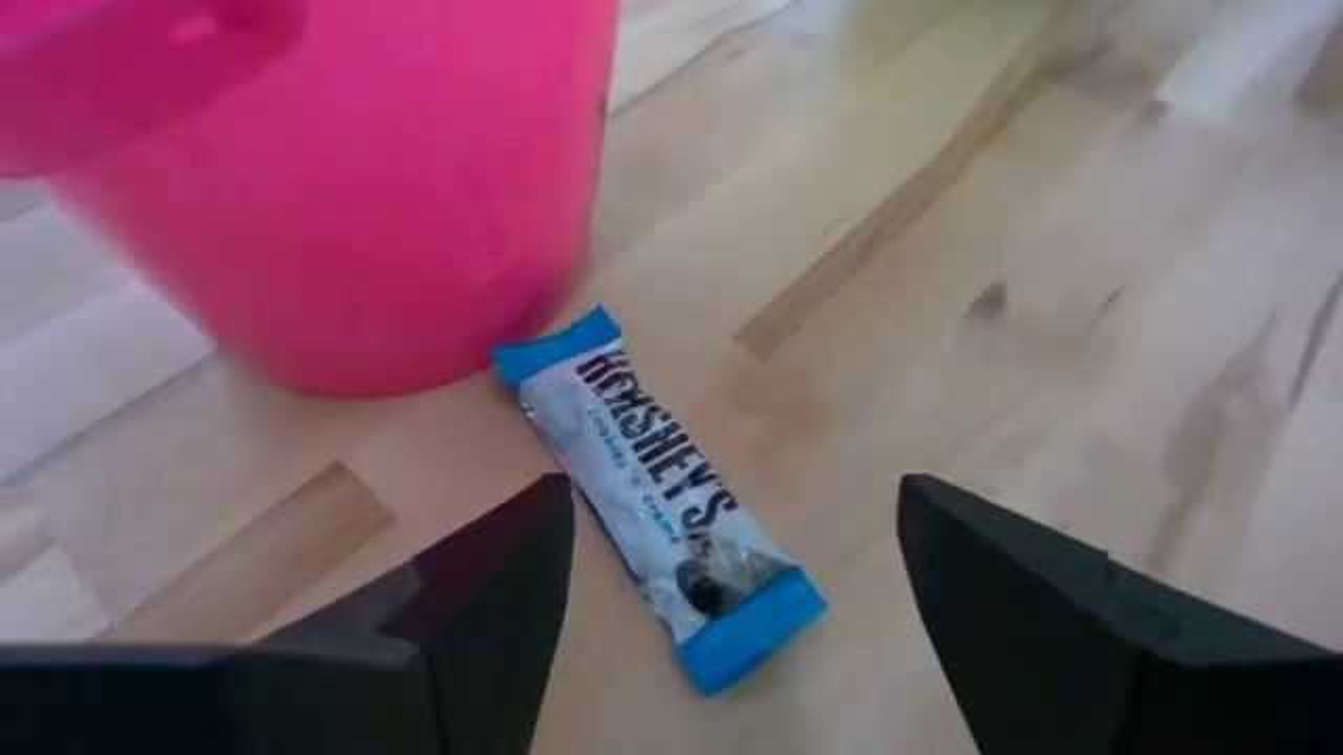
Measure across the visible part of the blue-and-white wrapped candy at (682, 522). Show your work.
Actual size ≈ 9.2 cm
Opposite edges: (563, 330), (767, 657)
Size in pixels = √((767 − 563)² + (657 − 330)²) = 385 px
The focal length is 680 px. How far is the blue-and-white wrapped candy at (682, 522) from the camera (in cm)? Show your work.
Distance = focal length × actual size / size in pixels = 680 × 9.2 / 385 = 16.2 cm
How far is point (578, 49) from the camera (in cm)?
12.6
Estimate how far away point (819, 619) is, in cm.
14.9
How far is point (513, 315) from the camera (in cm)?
17.0
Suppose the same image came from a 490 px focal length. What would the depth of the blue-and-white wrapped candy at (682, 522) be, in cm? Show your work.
Distance = focal length × actual size / size in pixels = 490 × 9.2 / 385 = 11.7 cm
